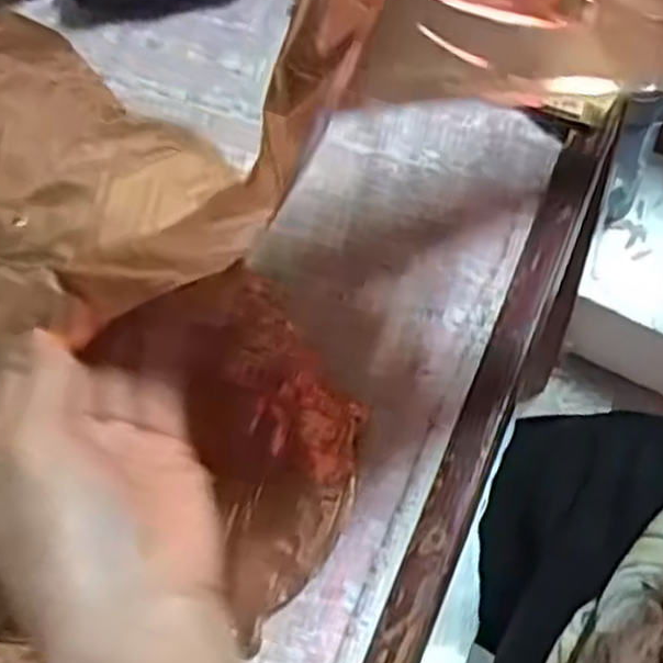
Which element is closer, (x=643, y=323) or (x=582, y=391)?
(x=643, y=323)

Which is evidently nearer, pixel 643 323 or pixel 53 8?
pixel 53 8

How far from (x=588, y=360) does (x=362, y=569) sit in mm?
831

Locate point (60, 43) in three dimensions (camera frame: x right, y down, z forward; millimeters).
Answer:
(-157, -169, 529)

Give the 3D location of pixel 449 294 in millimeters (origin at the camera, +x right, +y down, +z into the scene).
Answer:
(60, -18, 429)

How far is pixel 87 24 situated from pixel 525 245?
0.297m

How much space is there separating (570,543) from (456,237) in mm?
193

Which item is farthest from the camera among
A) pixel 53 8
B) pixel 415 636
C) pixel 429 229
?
pixel 53 8

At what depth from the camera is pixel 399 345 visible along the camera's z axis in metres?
0.421

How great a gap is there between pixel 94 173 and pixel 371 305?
17.7 cm

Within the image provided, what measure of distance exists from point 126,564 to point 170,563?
0.015m

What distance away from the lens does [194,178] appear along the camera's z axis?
18.94 inches

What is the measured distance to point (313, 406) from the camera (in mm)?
417

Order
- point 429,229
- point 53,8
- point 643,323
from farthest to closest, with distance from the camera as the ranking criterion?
point 643,323, point 53,8, point 429,229

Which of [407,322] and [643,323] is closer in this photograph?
[407,322]

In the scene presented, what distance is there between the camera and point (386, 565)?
0.373m

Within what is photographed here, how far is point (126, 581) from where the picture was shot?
0.275 meters

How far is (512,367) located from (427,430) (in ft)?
0.164

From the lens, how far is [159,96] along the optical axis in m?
0.506

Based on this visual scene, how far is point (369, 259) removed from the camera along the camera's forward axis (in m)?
0.444

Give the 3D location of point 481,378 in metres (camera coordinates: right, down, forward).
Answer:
(0.071, 0.022, 0.402)

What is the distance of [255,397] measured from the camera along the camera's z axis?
0.424 meters

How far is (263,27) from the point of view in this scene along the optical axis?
20.19 inches
